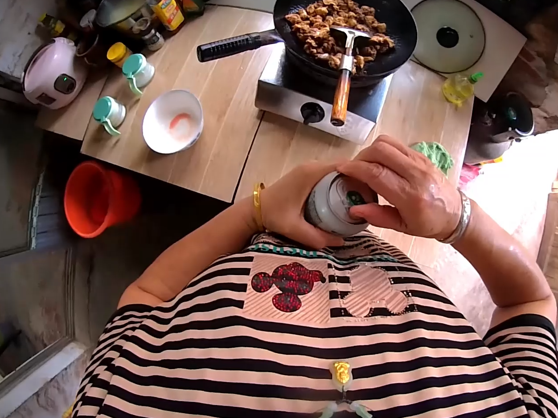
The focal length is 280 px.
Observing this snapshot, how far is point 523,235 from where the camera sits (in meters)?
1.358

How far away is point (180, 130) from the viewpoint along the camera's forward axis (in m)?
0.718

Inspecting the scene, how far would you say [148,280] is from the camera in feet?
1.052

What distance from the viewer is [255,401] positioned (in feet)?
0.416

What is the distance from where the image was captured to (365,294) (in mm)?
199

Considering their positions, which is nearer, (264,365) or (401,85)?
(264,365)

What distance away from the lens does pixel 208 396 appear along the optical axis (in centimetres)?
12.9

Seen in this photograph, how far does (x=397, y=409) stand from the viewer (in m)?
0.117

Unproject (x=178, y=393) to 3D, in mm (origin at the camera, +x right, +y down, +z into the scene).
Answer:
(-66, 109, 132)

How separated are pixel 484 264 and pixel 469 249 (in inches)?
1.37

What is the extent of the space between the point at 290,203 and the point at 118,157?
0.672 meters

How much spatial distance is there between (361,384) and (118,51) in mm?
932

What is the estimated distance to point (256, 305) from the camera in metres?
0.188

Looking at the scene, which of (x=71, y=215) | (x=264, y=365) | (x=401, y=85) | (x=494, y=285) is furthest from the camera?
(x=71, y=215)

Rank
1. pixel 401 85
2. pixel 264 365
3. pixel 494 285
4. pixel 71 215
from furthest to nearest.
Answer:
pixel 71 215 → pixel 401 85 → pixel 494 285 → pixel 264 365

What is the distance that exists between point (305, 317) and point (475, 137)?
3.440 ft

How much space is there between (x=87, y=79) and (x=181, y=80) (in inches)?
15.76

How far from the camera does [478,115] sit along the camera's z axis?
31.05 inches

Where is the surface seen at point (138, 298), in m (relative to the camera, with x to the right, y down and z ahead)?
(-0.182, 0.108, 0.303)

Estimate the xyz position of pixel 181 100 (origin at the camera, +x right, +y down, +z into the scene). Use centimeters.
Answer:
(-26.5, -29.0, 66.3)

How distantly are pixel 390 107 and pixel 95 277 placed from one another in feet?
5.601
